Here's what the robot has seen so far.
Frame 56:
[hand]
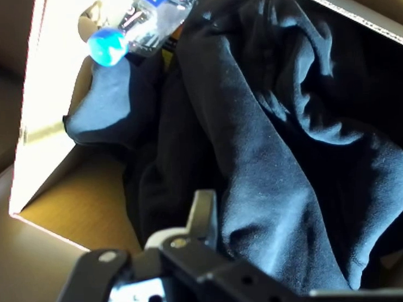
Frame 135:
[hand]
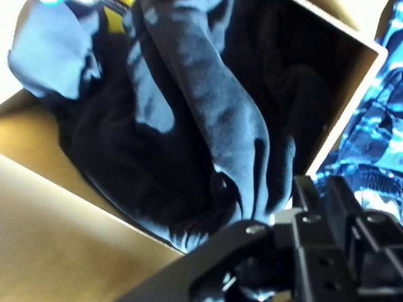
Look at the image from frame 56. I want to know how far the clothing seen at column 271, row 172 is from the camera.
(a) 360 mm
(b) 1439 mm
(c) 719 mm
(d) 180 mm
a
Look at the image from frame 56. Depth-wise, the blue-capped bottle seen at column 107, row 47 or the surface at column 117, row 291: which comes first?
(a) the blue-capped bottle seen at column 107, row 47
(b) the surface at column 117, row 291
b
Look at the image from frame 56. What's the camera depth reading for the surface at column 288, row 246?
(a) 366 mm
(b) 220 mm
a
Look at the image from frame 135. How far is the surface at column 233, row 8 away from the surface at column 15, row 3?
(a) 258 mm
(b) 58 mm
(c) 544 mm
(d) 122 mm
a
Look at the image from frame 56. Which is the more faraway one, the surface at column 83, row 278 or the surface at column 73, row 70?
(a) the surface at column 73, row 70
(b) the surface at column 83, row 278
a
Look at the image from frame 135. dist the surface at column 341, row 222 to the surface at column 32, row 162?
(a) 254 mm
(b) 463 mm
b
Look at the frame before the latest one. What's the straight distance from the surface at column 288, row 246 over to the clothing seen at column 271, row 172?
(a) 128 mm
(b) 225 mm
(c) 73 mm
c
